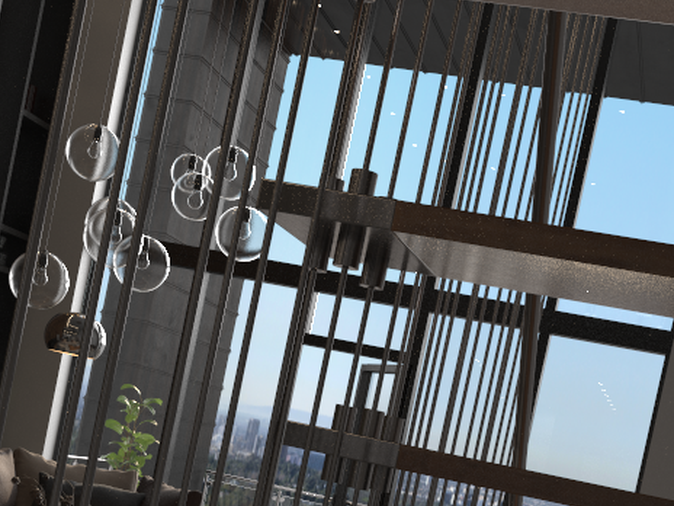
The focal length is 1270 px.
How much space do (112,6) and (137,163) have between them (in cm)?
111

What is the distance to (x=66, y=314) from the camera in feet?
22.0

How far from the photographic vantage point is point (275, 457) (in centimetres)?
133

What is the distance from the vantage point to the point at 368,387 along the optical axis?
31.8 ft

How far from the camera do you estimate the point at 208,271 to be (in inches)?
373

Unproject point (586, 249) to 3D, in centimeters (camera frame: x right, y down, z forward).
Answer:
(23, 0, 118)

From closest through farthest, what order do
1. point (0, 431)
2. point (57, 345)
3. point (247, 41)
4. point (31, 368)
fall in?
point (0, 431) < point (247, 41) < point (57, 345) < point (31, 368)

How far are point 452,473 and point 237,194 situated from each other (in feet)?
13.5

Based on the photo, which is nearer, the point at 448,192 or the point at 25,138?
the point at 448,192

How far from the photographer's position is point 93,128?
18.4 ft

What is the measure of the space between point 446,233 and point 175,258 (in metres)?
8.42

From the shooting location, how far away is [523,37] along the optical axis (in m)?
9.30

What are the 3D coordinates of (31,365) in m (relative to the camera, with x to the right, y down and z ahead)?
(-2.27, 0.83, 9.49)

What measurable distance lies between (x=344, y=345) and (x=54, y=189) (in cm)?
248

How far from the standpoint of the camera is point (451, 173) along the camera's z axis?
9130mm

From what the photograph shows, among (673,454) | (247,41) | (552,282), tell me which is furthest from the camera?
(673,454)

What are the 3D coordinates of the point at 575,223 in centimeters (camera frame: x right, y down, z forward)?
(164, -19, 894)

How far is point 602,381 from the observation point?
28.5 ft

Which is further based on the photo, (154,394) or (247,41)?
(154,394)

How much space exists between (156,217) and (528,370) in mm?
7583

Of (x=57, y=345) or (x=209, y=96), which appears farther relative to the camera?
(x=209, y=96)

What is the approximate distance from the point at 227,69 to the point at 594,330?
11.0 feet

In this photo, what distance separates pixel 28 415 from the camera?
371 inches
